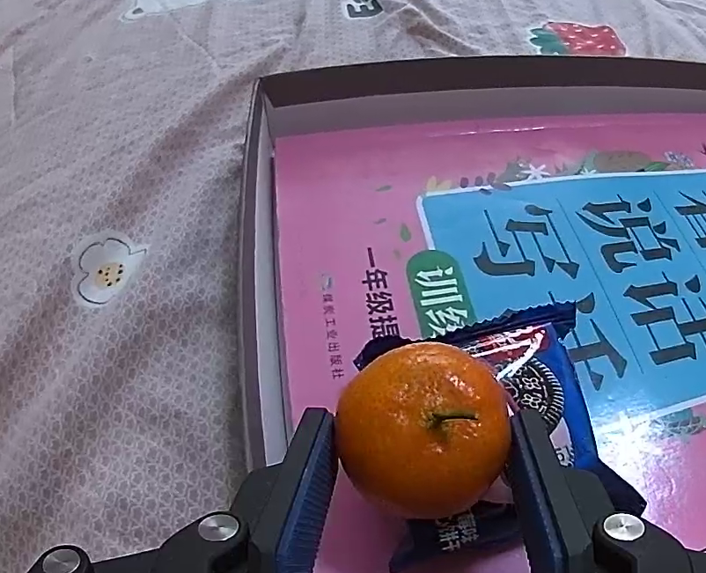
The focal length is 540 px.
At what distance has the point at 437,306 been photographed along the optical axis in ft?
0.61

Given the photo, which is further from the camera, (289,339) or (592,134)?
(592,134)

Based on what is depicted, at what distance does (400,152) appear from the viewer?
23.7 cm

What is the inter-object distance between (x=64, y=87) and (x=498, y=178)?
0.26 metres

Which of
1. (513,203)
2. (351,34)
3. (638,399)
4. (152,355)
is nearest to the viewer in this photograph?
(638,399)

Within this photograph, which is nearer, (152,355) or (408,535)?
(408,535)

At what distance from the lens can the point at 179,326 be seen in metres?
0.19

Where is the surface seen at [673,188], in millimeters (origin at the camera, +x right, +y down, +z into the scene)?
(148, -46, 218)

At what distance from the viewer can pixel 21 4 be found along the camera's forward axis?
0.38m

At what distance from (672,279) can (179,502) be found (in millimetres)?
193

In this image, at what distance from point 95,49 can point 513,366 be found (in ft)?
1.07

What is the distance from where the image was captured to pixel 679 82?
248 mm

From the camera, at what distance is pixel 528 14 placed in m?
0.33

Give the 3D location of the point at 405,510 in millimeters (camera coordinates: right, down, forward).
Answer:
(10, 46, 106)

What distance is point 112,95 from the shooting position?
0.901 ft

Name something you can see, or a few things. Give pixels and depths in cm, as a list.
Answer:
- orange mandarin (423,442): 10.1 cm
- blue biscuit packet (555,374): 13.9 cm
- shallow grey box (525,77): 24.4 cm

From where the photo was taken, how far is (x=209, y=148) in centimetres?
24.2

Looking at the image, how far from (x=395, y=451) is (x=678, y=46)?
14.56 inches
